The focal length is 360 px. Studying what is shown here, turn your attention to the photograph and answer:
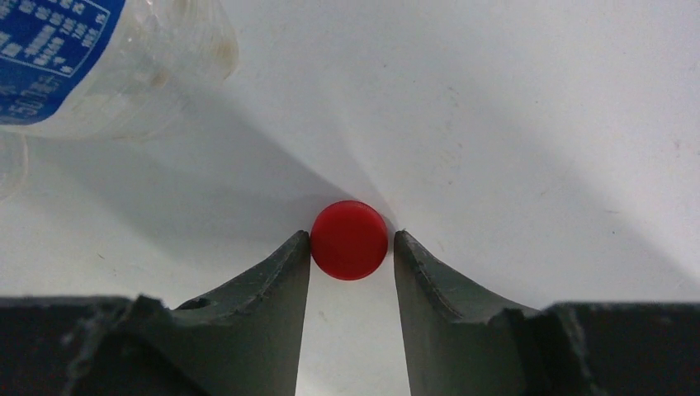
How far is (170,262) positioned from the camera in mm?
159

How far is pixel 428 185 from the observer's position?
0.484 ft

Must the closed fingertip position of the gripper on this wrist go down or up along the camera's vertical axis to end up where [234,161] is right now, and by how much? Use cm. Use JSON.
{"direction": "up", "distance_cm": 3.4}

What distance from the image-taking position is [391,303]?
0.16 metres

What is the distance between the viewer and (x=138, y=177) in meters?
0.15

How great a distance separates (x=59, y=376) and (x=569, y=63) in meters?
0.17

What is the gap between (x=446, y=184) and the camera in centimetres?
14.7

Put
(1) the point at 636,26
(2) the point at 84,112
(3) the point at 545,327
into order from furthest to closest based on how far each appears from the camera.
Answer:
(1) the point at 636,26, (2) the point at 84,112, (3) the point at 545,327

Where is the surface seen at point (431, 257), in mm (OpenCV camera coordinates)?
(25, 19, 113)

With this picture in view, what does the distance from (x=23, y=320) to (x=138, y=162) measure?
135 millimetres

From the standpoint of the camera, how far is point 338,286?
0.16m

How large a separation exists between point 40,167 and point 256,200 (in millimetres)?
98

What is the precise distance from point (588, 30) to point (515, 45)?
2.8 centimetres

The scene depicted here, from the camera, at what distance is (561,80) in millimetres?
138

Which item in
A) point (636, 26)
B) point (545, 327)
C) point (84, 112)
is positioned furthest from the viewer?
point (636, 26)

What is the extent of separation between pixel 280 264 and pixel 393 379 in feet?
0.30

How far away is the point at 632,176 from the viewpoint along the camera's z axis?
5.62 inches

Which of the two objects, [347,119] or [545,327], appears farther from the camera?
[347,119]

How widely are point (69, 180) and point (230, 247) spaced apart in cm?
7.7

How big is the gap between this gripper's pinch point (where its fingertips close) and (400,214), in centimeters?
2.4

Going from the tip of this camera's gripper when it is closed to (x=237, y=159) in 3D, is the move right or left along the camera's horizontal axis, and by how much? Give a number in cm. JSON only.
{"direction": "left", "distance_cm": 4.8}

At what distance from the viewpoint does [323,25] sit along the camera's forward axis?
5.49 inches

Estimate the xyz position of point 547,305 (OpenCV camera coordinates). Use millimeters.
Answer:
(87, 48, 157)

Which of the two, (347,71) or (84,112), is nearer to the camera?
(84,112)

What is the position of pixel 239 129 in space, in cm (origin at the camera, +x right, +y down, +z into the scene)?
(-4.7, -2.9, 14.8)

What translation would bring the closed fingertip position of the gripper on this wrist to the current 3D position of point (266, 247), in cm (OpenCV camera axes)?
(-3.7, 0.4, 0.6)
